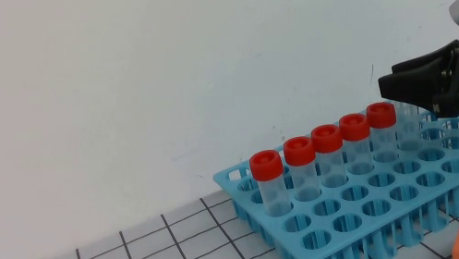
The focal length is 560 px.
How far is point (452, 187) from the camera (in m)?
0.515
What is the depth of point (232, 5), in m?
0.649
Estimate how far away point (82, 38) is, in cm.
58.6
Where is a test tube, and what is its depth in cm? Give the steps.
Position in the image: (266, 163)
Opposite edges: (261, 151), (282, 214)
Size in pixels = sqrt((282 - 261)^2 + (214 - 151)^2) = 66 px
True size ≈ 6.4 cm
Depth = focal length * true size / size in pixels = 560 * 6.4 / 66 = 54.3 cm
